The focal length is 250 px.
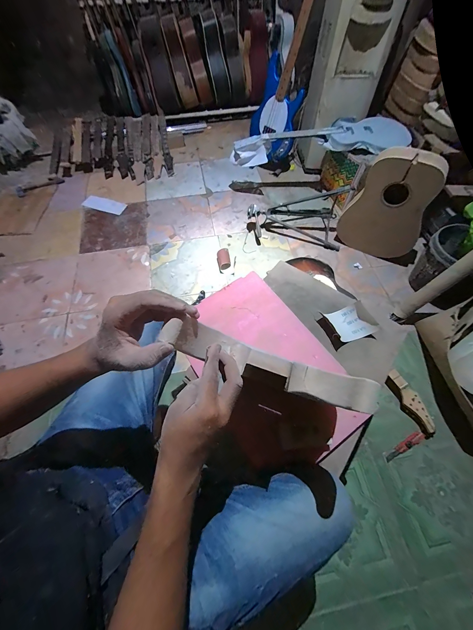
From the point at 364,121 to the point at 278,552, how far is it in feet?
5.943

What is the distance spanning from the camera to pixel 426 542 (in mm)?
793

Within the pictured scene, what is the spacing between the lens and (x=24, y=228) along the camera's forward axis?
1.475 metres

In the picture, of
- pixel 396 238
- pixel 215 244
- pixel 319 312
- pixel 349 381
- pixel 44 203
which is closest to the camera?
pixel 349 381

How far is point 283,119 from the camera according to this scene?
1559mm

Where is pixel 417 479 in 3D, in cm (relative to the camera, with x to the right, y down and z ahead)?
(64.1, 58.4, 88.4)

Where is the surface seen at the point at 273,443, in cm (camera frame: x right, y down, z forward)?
(8.6, 30.1, 58.6)

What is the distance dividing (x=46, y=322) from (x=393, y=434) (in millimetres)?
1593

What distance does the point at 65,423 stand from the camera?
0.466 m

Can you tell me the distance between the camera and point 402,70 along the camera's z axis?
134.7 centimetres

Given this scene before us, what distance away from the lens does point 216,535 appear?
397 millimetres

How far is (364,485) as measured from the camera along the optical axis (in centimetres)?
88.7

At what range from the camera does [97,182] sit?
1.691 meters

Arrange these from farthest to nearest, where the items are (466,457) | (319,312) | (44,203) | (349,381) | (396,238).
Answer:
(44,203)
(396,238)
(466,457)
(319,312)
(349,381)

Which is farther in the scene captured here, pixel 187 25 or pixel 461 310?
pixel 187 25

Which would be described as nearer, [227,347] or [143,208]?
[227,347]

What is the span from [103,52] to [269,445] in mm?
2642

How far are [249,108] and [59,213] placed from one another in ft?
5.326

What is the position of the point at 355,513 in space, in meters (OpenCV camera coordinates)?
(0.404, 0.675, 0.849)

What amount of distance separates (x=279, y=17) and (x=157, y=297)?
2400mm

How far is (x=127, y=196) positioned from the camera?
64.22 inches

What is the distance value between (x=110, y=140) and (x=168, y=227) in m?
0.945

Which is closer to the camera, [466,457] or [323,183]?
[466,457]
